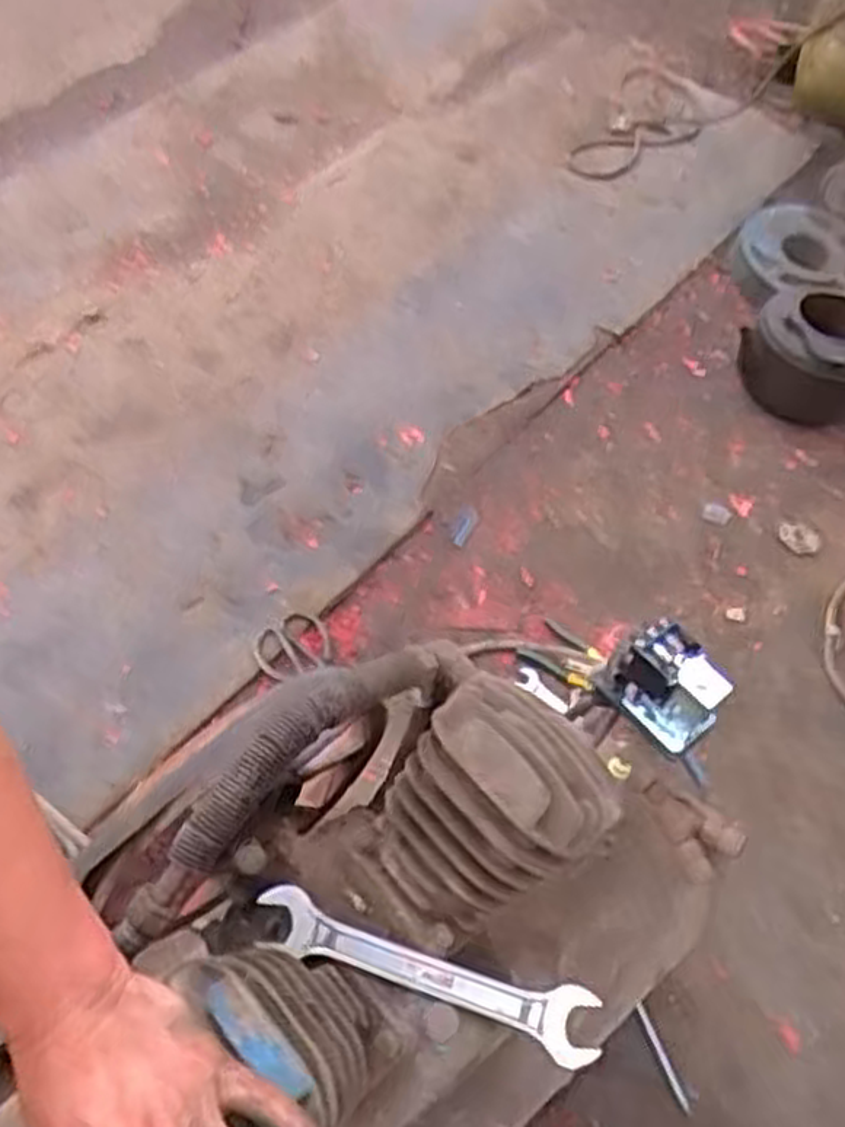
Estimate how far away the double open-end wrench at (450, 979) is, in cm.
61.1
